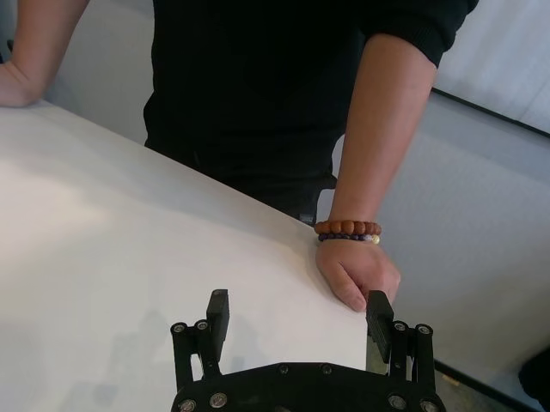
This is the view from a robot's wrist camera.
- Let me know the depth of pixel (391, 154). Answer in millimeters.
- 367 millimeters
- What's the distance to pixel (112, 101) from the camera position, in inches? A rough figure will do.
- 57 inches
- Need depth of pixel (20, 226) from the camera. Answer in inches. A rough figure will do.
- 11 inches
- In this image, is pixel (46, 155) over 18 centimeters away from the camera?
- yep
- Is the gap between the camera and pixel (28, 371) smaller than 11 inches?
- yep
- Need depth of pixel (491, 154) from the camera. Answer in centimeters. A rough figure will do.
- 109 centimeters
